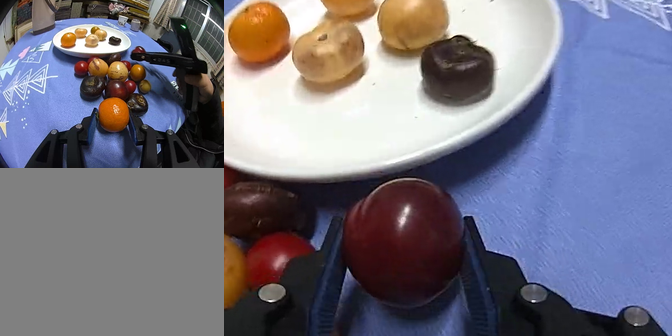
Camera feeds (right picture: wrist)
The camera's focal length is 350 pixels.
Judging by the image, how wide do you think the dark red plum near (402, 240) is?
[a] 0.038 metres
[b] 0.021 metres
[a] 0.038 metres
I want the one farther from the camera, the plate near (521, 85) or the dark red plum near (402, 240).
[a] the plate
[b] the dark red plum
[a] the plate
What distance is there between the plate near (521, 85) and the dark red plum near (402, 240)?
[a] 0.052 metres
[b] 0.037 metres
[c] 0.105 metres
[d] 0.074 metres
[c] 0.105 metres
